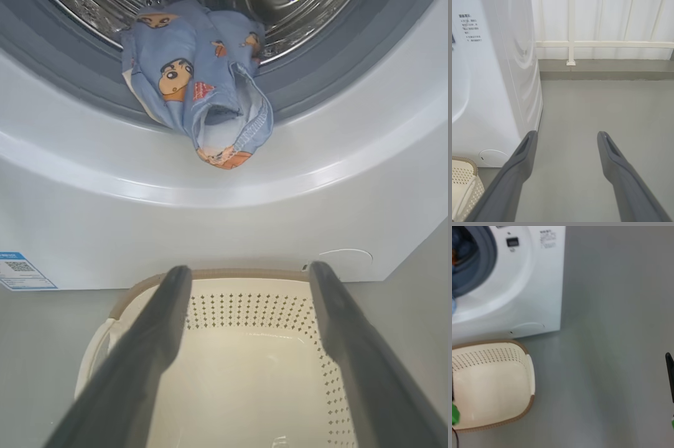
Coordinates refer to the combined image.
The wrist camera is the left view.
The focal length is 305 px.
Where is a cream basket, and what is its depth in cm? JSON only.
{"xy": [247, 373], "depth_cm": 44.2}
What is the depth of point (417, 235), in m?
0.406
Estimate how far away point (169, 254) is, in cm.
38.9
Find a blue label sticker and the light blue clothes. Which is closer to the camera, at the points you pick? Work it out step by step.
Blue label sticker: pixel (10, 271), depth: about 39.2 cm
Light blue clothes: pixel (201, 81), depth: about 20.4 cm
Comparison: 20.4 < 39.2
Closer to the camera: light blue clothes
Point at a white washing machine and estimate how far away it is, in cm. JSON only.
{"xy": [247, 230], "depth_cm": 36.2}
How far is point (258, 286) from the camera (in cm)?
39.0
